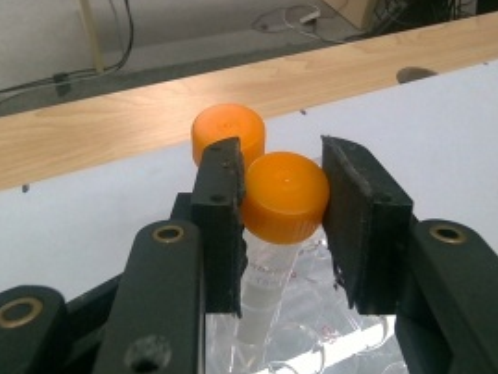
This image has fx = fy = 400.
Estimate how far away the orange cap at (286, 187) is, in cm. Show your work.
True size ≈ 2.0 cm
Endpoints: (279, 243), (291, 153)
Size in pixels = √((291 − 279)² + (243 − 153)²) = 91 px
Distance = focal length × true size / size in pixels = 400 × 2.0 / 91 = 8.8 cm
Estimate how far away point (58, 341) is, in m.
0.057
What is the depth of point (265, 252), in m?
0.096
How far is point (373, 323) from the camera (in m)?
0.194
